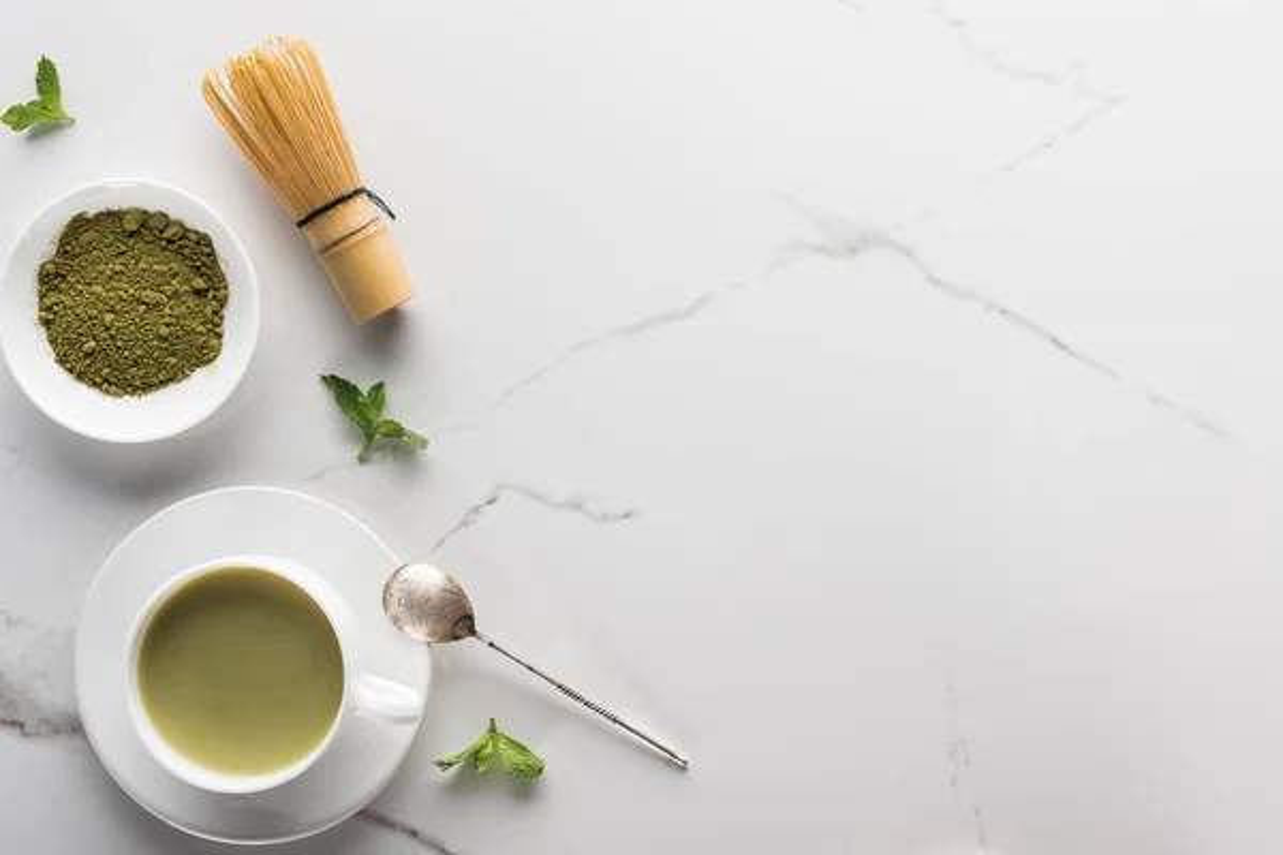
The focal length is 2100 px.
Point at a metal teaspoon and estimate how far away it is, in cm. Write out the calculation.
Location: (456, 620)
Edges: (388, 580), (689, 764)
Span in pixels = √((689 - 388)² + (764 - 580)²) = 353 px
Physical span ≈ 13.9 cm
Distance from the camera = focal length · physical span / span in pixels = 2100 · 13.9 / 353 = 82.7 cm
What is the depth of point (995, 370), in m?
0.882
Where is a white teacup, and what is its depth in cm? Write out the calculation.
Location: (353, 693)
Edges: (129, 689), (418, 693)
Span in pixels = √((418 - 129)² + (693 - 689)²) = 289 px
Physical span ≈ 11.0 cm
Distance from the camera = focal length · physical span / span in pixels = 2100 · 11.0 / 289 = 79.9 cm
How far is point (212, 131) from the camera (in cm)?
86.4
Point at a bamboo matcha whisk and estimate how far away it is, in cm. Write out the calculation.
Location: (311, 167)
Edges: (246, 54), (390, 308)
Span in pixels = √((390 - 246)² + (308 - 54)²) = 292 px
Physical span ≈ 11.7 cm
Distance from the camera = focal length · physical span / span in pixels = 2100 · 11.7 / 292 = 84.1 cm
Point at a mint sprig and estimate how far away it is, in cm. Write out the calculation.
Location: (368, 413)
Edges: (321, 375), (422, 449)
Span in pixels = √((422 - 321)² + (449 - 375)²) = 125 px
Physical span ≈ 5.1 cm
Distance from the camera = focal length · physical span / span in pixels = 2100 · 5.1 / 125 = 85.7 cm
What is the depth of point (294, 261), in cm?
86.6
